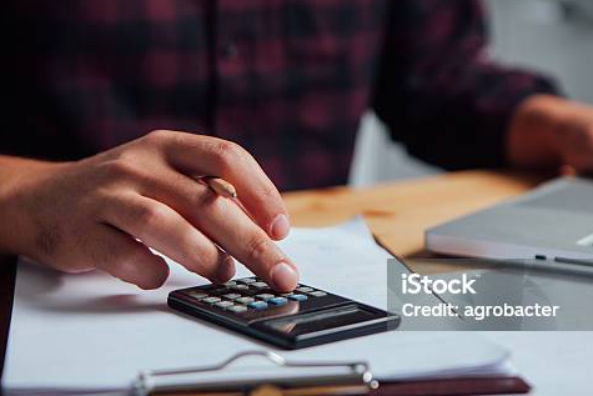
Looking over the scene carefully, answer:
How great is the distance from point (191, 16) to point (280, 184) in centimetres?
23

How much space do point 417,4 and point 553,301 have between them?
0.81 m

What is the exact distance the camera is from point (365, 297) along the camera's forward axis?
1.84ft

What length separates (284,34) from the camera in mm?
1159

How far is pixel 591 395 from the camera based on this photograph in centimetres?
44

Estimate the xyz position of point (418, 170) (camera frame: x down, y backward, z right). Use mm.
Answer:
(-71, -2675, 317)

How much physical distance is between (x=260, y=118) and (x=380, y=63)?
257 mm

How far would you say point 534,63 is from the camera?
8.41 feet

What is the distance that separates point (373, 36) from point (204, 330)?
2.69ft

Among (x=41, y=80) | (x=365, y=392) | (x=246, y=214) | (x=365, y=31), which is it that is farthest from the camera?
(x=365, y=31)

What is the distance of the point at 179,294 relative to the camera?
21.6 inches

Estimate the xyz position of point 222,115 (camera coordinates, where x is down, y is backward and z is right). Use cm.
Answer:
(-9, -111, -8)

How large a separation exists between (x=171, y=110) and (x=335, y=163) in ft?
0.85

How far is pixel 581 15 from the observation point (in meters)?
2.44

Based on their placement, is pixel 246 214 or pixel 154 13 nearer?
pixel 246 214

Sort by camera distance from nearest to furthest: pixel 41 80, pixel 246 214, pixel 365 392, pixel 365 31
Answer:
pixel 365 392 < pixel 246 214 < pixel 41 80 < pixel 365 31

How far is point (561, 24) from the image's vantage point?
248cm

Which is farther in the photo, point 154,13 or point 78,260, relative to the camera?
point 154,13

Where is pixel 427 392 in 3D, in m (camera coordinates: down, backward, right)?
(0.08, -0.44, 0.06)

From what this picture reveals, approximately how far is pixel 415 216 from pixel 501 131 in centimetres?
34

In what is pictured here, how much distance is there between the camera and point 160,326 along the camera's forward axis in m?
0.51

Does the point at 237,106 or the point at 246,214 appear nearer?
the point at 246,214

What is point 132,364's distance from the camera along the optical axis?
0.46m
